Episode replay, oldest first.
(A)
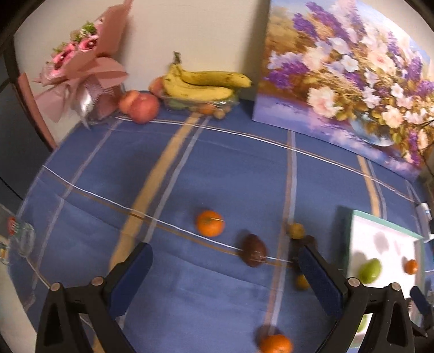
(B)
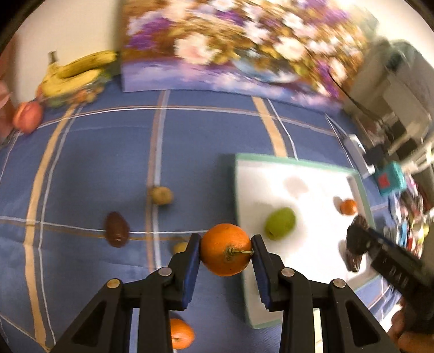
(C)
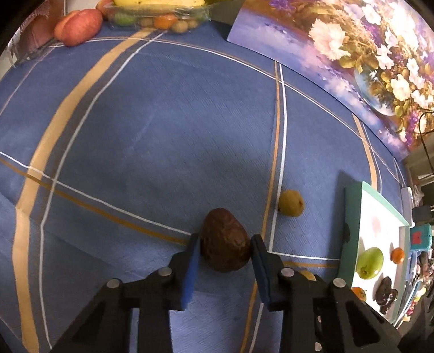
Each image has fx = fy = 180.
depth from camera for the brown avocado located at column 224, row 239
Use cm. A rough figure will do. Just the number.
10
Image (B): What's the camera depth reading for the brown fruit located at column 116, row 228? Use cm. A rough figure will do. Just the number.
17
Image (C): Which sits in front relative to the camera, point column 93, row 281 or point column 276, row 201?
point column 93, row 281
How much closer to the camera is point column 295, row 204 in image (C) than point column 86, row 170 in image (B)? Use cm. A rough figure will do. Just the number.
8
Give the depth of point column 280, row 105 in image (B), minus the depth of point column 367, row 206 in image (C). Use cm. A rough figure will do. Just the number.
19
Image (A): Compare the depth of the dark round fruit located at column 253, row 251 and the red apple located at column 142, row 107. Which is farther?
red apple
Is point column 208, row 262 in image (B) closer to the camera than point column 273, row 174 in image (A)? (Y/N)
Y
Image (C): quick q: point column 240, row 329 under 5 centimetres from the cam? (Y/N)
N
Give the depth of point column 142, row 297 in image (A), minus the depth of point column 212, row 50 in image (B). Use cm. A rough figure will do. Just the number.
-10
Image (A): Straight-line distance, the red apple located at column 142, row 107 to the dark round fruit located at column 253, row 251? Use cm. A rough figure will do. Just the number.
37
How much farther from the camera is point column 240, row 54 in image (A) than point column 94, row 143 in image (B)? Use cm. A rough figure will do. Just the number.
11
